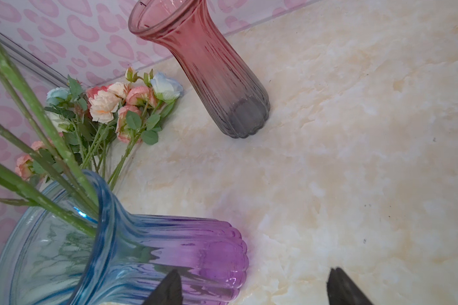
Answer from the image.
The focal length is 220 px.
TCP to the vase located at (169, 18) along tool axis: 7 in
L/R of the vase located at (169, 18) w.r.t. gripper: Left
